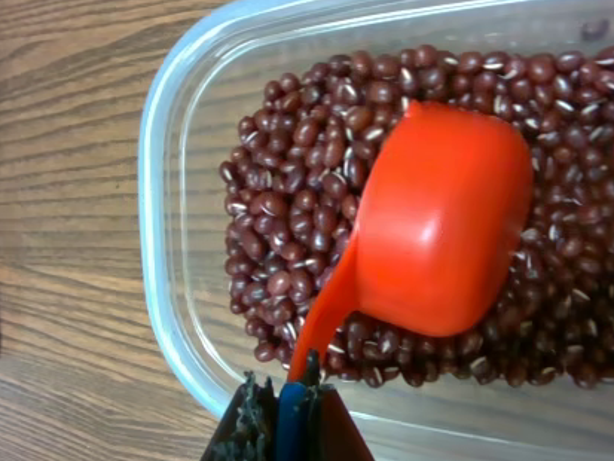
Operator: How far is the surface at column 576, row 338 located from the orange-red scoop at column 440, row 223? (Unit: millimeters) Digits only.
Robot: 53
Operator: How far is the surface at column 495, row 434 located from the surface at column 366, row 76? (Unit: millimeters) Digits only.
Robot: 135
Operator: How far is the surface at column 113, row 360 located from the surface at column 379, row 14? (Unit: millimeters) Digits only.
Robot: 206
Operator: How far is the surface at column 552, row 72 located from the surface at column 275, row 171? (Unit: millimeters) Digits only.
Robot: 81
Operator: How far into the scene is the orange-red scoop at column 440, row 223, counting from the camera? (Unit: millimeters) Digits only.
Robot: 112
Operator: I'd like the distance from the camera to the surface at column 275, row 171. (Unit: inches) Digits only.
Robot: 5.9
